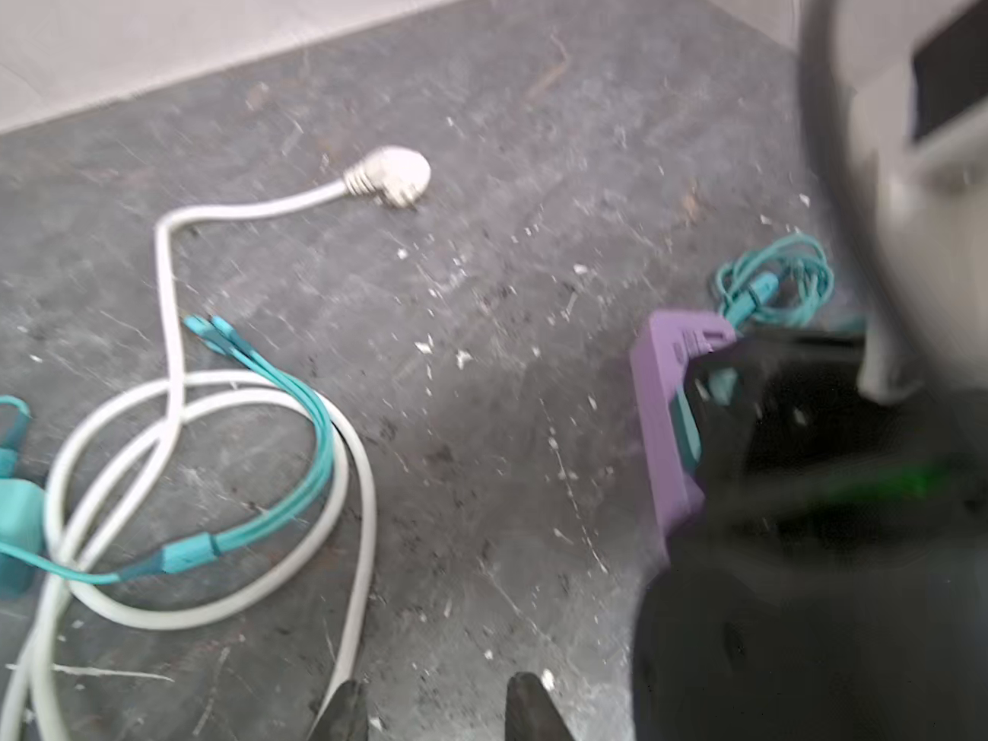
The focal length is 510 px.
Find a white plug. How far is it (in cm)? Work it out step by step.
Location: (391, 174)
Edges: (358, 165), (427, 185)
Span in the image = √((427 − 358)² + (185 − 165)²) = 72 px
Real span ≈ 4.8 cm
Distance = focal length × real span / span in the image = 510 × 4.8 / 72 = 34.0 cm
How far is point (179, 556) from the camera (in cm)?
23.0
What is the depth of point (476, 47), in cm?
48.5
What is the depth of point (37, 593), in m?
0.234
